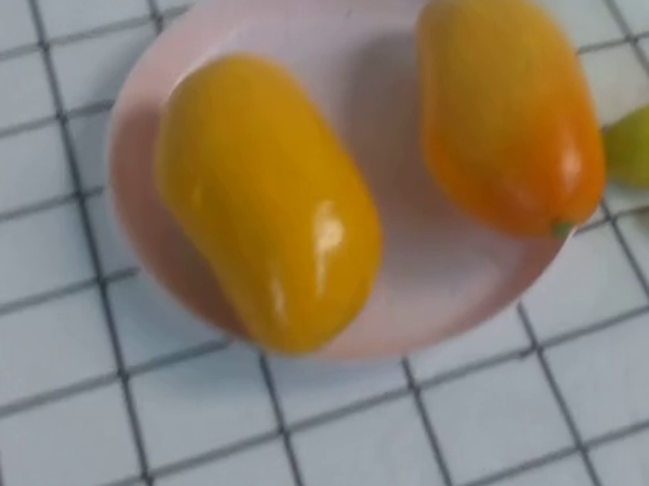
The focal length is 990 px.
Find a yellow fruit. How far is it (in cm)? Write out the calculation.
Pixel: (259, 182)
Edges: (190, 74), (348, 322)
Apparent size = sqrt((348 - 190)^2 + (322 - 74)^2) = 294 px
Real size ≈ 10.5 cm
Depth = focal length * real size / apparent size = 990 * 10.5 / 294 = 35.4 cm
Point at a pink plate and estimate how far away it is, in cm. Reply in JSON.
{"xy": [336, 22], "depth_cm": 42.8}
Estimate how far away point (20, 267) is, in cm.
37.4
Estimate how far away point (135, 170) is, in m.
0.381
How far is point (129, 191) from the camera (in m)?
0.374
